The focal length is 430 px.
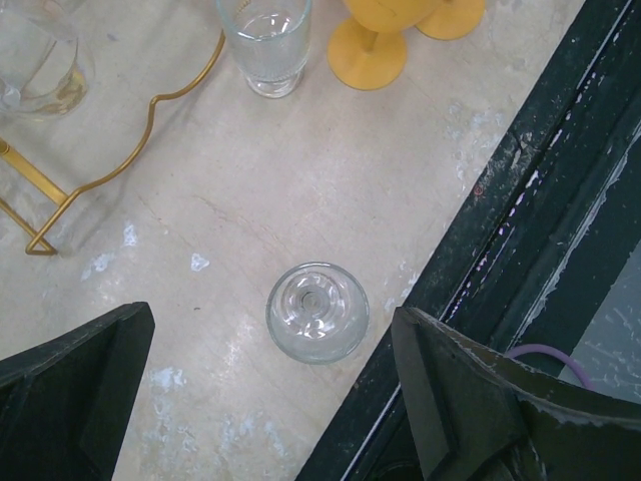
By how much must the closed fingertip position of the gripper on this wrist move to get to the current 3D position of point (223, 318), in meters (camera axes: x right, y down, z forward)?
(-0.071, 0.046, 0.242)

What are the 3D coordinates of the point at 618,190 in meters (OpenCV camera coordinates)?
(0.272, -0.045, 0.408)

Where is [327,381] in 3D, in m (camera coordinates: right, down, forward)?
(0.006, 0.128, 0.391)

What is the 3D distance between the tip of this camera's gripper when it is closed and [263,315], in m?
0.251

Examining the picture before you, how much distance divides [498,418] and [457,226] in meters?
0.347

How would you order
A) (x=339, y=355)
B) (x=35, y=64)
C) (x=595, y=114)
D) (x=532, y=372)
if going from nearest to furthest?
(x=532, y=372) < (x=35, y=64) < (x=339, y=355) < (x=595, y=114)

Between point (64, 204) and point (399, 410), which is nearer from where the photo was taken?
point (64, 204)

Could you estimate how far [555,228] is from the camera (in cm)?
40.6

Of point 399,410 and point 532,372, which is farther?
point 399,410

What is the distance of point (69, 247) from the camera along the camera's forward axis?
0.386m

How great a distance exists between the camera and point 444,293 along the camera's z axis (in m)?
0.401

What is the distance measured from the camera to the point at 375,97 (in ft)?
1.346

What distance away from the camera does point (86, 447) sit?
97 millimetres

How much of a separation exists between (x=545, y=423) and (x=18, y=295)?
44.7 centimetres

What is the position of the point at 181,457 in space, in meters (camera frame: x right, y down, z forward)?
(-0.126, 0.196, 0.379)

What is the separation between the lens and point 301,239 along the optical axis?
0.398 metres

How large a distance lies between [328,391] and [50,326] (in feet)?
0.863

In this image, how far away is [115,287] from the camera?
1.266ft

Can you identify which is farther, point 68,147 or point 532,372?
point 68,147

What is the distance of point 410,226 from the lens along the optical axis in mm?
404

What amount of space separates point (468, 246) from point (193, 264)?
254 mm

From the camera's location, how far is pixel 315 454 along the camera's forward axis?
0.387 m

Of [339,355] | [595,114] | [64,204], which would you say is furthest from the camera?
[595,114]

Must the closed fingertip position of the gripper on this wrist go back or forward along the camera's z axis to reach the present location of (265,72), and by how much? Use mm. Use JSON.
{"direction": "forward", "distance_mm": 196}

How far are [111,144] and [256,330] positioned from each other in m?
0.222

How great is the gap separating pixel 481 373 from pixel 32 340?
422 mm

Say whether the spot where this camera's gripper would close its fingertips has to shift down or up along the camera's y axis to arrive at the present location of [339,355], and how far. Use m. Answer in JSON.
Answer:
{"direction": "down", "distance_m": 0.049}
